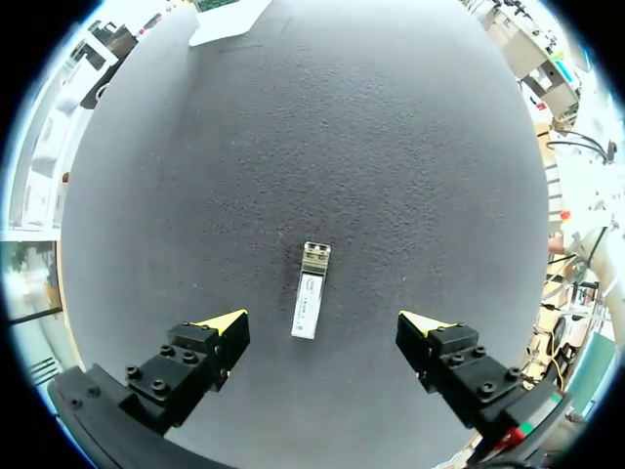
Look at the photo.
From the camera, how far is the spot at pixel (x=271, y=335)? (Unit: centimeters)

It's roughly 11.5 centimeters from the lens.

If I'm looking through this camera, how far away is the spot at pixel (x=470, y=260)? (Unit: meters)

Roughly 0.119 meters.

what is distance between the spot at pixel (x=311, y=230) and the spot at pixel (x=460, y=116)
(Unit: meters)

Somewhere around 0.159 meters.

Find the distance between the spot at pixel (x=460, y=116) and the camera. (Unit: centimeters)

Approximately 12.2 centimeters.

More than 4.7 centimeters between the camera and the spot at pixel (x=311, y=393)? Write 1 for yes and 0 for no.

1

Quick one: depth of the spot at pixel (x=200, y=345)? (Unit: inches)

Depth: 2.3 inches.

